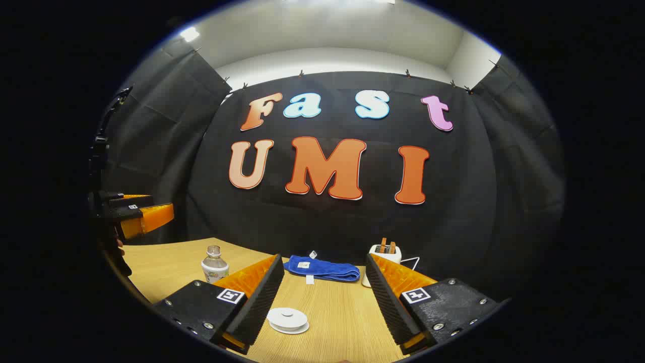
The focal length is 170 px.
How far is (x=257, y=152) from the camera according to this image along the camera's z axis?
0.817m

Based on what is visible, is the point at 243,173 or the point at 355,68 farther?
the point at 355,68

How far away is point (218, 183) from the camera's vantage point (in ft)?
2.703

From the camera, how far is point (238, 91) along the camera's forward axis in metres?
1.035

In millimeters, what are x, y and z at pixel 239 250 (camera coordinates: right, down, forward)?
(-449, 387, 712)

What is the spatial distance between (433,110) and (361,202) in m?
0.743

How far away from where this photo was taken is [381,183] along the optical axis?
66.6 cm

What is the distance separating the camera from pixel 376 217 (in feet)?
2.160

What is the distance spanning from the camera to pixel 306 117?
2.700ft

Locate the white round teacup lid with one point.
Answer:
[287,318]

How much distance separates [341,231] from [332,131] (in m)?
0.549

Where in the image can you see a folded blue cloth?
[322, 268]

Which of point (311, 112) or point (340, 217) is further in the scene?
point (311, 112)

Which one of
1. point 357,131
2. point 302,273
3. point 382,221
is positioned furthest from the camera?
point 357,131

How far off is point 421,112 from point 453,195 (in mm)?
535

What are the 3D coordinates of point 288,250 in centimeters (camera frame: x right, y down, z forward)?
(-17.0, 35.8, 71.8)

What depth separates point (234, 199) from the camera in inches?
31.06

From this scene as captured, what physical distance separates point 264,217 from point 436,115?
1.127 m

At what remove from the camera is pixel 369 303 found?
1.128 feet
